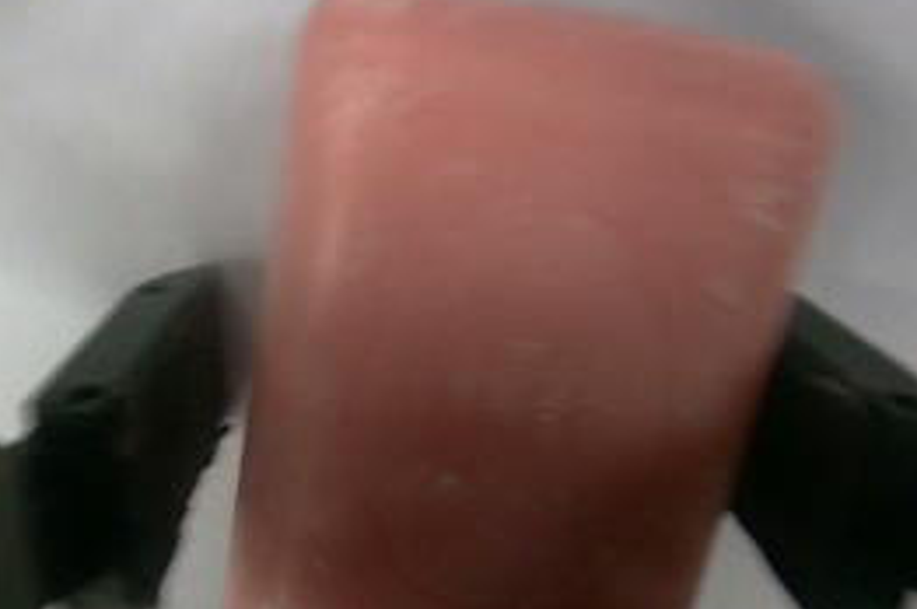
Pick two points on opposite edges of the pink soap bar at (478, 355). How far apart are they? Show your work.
Actual size ≈ 5.0 cm
Opposite edges: (264, 320), (755, 401)
Size in pixels = √((755 - 264)² + (401 - 320)²) = 498 px
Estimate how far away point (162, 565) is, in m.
0.07
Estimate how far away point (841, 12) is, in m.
0.10
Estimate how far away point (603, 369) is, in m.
0.07
